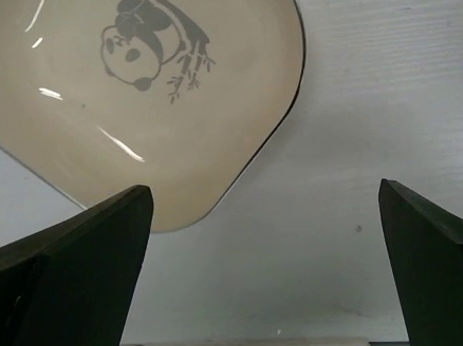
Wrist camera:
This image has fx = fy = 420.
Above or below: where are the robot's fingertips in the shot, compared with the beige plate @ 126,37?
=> In the shot, the robot's fingertips are below the beige plate @ 126,37.
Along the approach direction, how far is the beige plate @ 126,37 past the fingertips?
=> 8.8cm or so.
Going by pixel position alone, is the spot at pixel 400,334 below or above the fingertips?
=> The spot at pixel 400,334 appears below the fingertips in the photo.
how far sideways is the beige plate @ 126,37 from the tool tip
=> I'd say 7.0cm to the left.
